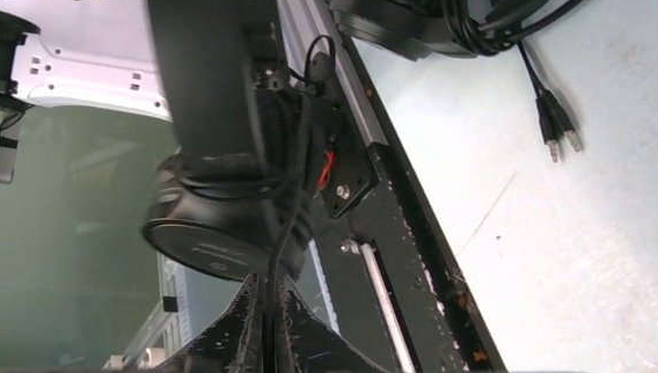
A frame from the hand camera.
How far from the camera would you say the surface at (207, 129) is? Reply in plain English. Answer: From the viewpoint of this photo, the surface at (207, 129) is 14.2 cm away.
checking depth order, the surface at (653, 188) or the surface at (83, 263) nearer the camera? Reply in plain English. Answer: The nearer to the camera, of the surface at (653, 188) and the surface at (83, 263), is the surface at (653, 188).
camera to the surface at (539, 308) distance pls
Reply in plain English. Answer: The surface at (539, 308) appears at a camera distance of 33.2 cm.
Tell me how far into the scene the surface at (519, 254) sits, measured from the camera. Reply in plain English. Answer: The distance from the camera to the surface at (519, 254) is 35.0 cm.
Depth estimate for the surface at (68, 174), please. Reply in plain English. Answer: The z-distance from the camera to the surface at (68, 174) is 136.8 cm.
